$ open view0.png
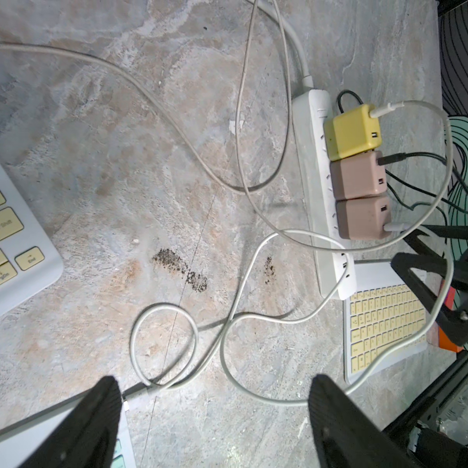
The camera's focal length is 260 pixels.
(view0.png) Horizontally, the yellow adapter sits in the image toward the right.
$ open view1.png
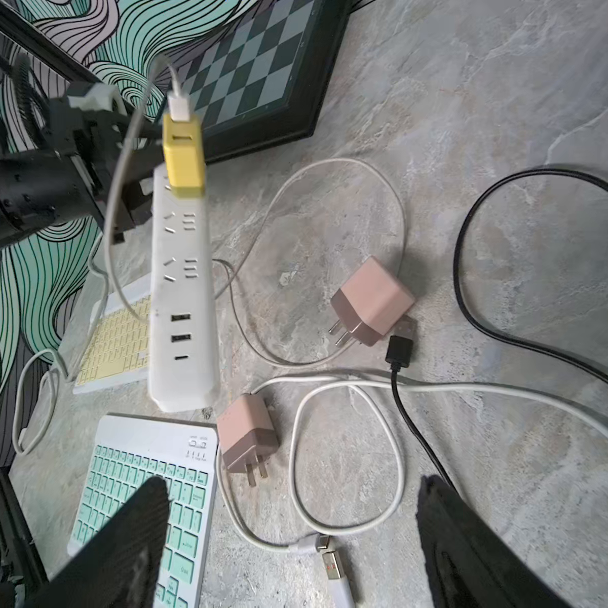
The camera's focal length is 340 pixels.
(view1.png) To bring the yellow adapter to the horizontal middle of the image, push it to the right.
